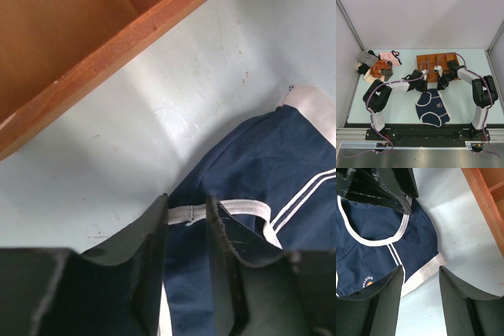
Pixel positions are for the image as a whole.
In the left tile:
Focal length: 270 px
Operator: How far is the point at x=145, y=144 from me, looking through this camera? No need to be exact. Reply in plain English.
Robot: Relative to the camera, the point at x=145, y=144 sits at a depth of 0.15m.
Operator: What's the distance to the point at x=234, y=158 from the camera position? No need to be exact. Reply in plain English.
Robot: In camera coordinates, the point at x=234, y=158 has a depth of 0.15m.
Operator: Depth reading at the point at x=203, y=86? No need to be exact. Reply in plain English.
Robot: The range from the camera to the point at x=203, y=86 is 0.15m.
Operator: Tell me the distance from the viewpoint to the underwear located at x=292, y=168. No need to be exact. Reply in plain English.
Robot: Measured from the camera, the underwear located at x=292, y=168 is 0.17m away.
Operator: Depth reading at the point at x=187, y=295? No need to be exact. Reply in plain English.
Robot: The point at x=187, y=295 sits 0.16m from the camera.
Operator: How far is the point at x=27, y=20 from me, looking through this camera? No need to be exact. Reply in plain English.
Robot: The depth of the point at x=27, y=20 is 0.12m.
